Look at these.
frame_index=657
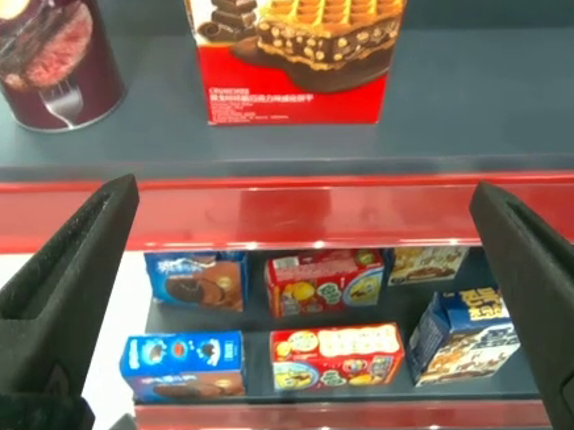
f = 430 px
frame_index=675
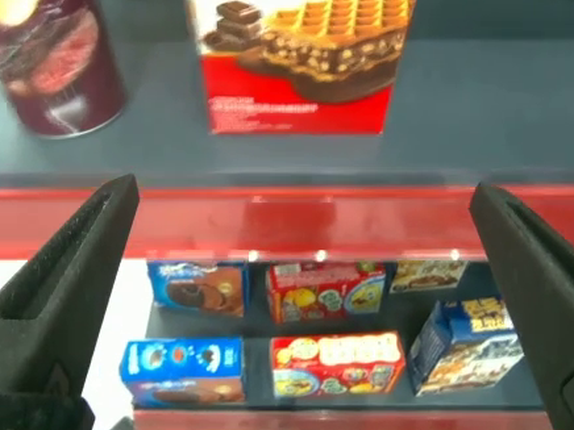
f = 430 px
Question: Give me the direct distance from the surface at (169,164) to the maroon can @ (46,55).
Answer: 8 centimeters

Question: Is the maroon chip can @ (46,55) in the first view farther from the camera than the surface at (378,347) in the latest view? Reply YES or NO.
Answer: NO

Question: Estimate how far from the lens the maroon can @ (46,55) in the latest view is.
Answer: 21 centimeters

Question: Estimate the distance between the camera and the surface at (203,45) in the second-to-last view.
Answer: 21 centimeters

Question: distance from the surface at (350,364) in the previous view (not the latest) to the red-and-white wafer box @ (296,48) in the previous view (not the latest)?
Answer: 38 centimeters

